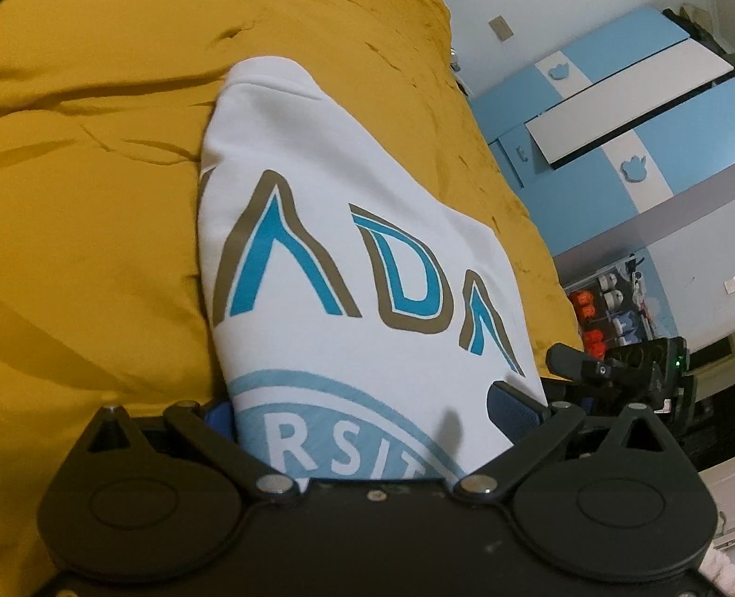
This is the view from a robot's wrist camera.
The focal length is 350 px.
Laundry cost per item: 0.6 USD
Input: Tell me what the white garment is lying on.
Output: The white garment is lying on a mustard-yellow bed cover.
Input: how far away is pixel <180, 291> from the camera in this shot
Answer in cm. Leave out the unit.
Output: 12.0
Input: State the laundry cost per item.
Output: The laundry cost per item is 0.6 USD.
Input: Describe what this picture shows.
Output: A black gripper is positioned over a white garment with blue and brown lettering, lying on a mustard-yellow bed cover, with light blue and white furniture in the background.
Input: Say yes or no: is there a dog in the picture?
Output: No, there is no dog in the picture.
